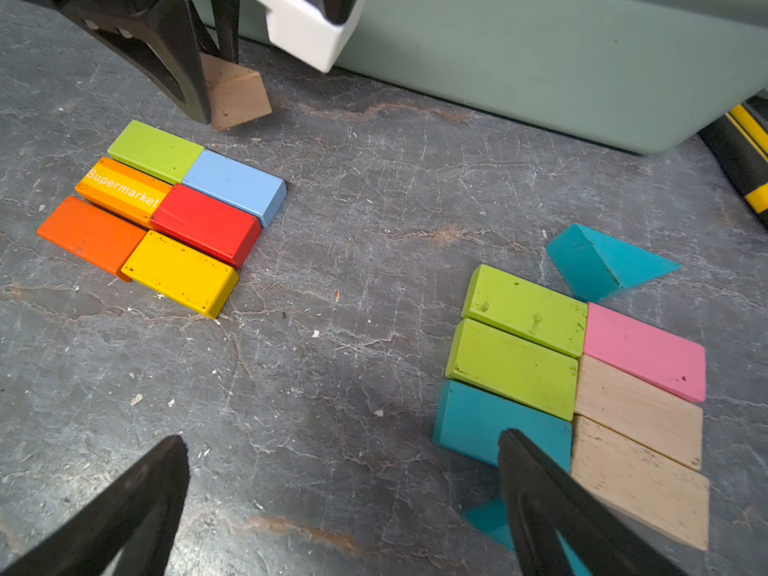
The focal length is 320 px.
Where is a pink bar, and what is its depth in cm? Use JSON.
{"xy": [644, 350], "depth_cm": 16.9}
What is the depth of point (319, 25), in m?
0.11
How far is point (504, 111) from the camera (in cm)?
23.9
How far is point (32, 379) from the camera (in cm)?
17.5
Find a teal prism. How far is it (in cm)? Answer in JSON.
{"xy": [605, 265], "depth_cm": 17.2}
